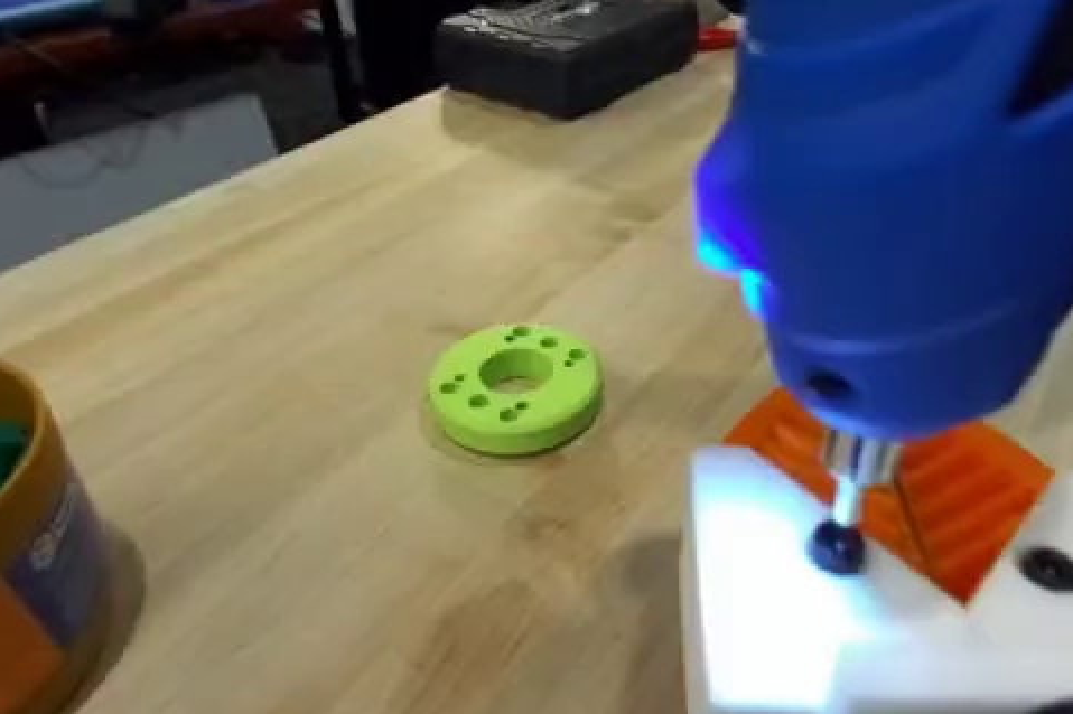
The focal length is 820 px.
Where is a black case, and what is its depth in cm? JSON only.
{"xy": [561, 41], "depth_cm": 72.6}
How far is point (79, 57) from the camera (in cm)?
121.8
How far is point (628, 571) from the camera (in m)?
0.348
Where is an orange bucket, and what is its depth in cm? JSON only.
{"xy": [1, 574], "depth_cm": 25.0}
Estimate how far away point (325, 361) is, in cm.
45.8
